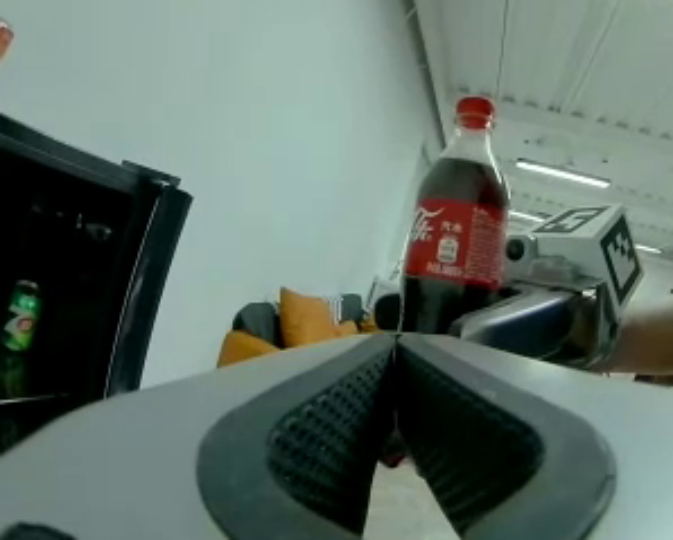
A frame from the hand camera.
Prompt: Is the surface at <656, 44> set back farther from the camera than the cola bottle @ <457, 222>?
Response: Yes.

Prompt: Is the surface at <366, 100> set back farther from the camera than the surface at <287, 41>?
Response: Yes.

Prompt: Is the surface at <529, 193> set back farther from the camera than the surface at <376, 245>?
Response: Yes.

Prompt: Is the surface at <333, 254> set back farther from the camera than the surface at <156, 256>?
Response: Yes.

